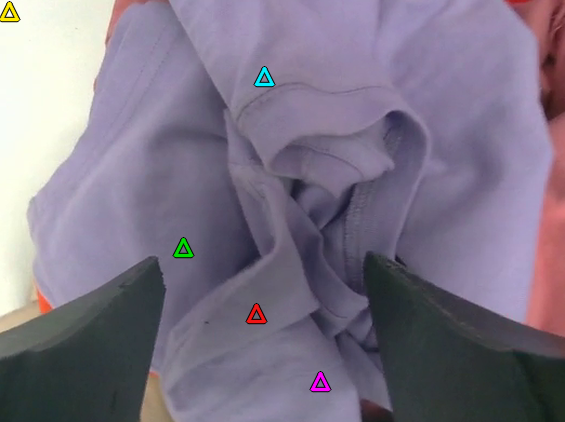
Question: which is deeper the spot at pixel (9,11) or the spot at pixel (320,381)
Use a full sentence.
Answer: As for the spot at pixel (9,11) and the spot at pixel (320,381), the farther away is the spot at pixel (9,11).

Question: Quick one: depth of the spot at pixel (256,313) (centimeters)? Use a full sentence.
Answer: Relative to the camera, the spot at pixel (256,313) sits at a depth of 15.7 cm.

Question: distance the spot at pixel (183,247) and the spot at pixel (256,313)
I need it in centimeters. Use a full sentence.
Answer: Between the spot at pixel (183,247) and the spot at pixel (256,313), the distance is 4.6 cm.

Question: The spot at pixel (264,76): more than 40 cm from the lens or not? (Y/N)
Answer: N.

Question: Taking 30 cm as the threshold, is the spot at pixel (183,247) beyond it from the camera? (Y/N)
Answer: N.

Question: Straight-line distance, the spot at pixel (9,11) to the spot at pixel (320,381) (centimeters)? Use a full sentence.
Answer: Going straight from the spot at pixel (9,11) to the spot at pixel (320,381) covers 35.4 cm.

